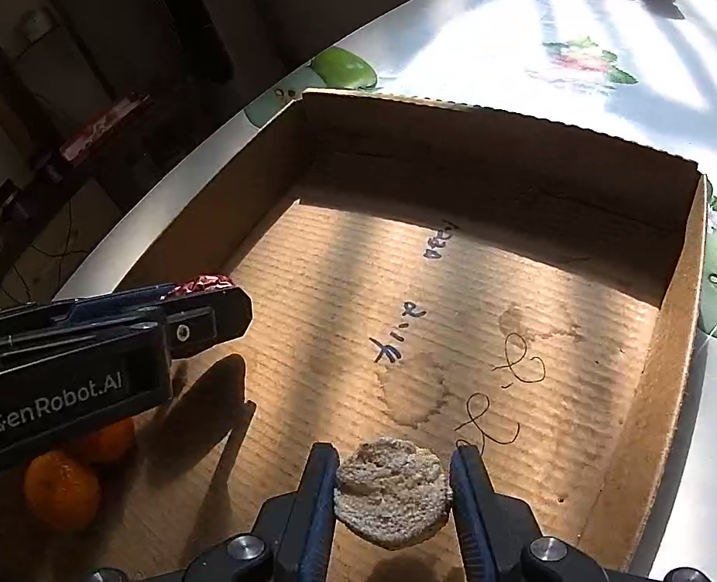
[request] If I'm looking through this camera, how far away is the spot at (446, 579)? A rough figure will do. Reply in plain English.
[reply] It's roughly 12 centimetres from the lens.
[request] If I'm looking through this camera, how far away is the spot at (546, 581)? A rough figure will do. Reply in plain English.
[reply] It's roughly 6 centimetres from the lens.
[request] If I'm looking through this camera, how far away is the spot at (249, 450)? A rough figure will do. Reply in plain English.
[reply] It's roughly 16 centimetres from the lens.
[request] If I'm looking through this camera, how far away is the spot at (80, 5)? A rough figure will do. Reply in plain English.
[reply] It's roughly 127 centimetres from the lens.
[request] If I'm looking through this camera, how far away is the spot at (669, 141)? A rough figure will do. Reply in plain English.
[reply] It's roughly 20 centimetres from the lens.
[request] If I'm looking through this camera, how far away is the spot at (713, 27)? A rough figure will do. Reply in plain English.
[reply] It's roughly 27 centimetres from the lens.
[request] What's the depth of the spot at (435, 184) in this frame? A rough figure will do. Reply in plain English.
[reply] Roughly 22 centimetres from the viewpoint.
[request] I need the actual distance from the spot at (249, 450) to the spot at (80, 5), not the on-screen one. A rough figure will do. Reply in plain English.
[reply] Around 185 centimetres, point to point.
